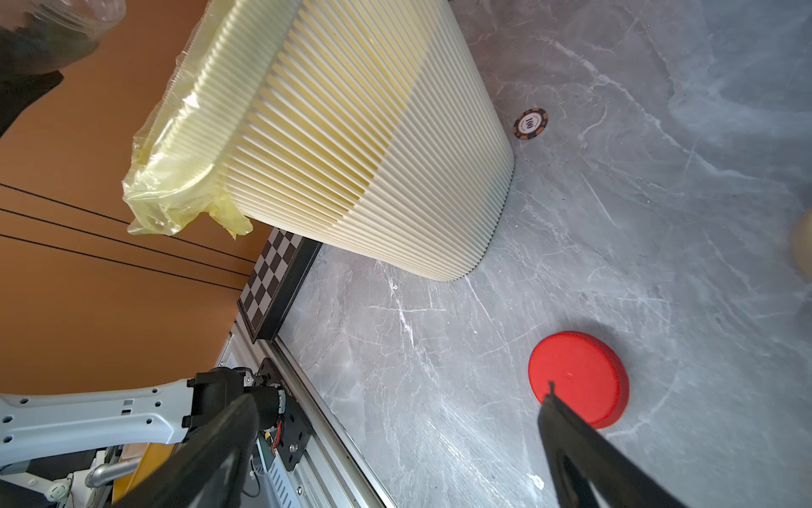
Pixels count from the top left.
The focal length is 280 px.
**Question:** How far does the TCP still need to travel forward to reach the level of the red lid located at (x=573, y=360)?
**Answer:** 10.7 cm

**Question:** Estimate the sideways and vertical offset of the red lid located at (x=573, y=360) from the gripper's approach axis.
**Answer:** right: 14.2 cm, down: 9.1 cm

